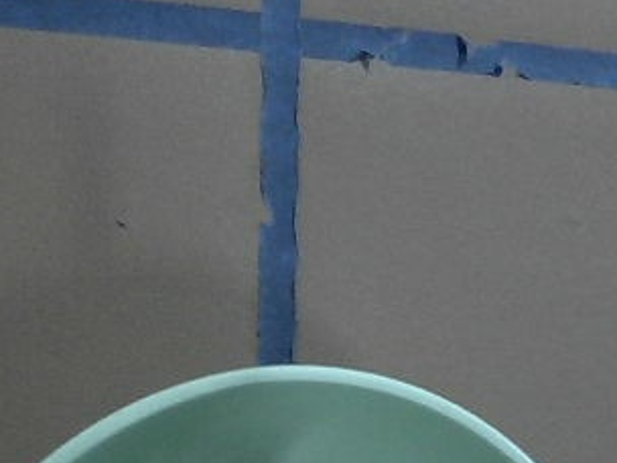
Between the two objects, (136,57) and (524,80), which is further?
(524,80)

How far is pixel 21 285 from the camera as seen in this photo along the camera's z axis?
20.9cm

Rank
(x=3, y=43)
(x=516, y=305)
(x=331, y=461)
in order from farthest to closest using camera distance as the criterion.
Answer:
1. (x=516, y=305)
2. (x=3, y=43)
3. (x=331, y=461)

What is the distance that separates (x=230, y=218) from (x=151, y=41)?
4.5cm

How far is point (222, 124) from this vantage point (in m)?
0.227

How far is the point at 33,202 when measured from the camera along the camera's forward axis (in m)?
0.213

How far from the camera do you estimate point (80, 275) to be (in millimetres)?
213

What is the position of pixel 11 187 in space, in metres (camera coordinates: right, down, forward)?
(-0.066, -0.010, 0.213)

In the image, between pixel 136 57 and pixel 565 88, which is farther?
pixel 565 88

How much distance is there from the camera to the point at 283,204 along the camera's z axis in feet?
0.748

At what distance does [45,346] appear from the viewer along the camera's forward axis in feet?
0.684

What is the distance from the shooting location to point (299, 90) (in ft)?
0.766

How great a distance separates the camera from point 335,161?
0.233 m

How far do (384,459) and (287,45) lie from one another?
0.104m

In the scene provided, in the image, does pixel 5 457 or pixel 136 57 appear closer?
pixel 5 457

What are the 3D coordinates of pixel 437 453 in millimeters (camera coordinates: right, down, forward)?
(25, 43, 181)

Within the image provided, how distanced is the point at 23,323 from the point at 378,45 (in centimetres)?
10.9

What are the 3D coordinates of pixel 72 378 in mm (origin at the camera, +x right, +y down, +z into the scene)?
(-53, 33, 209)

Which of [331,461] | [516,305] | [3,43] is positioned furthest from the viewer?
[516,305]

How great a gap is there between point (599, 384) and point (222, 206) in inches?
4.21

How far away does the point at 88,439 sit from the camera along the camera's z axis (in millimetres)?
155

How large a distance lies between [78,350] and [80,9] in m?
0.078
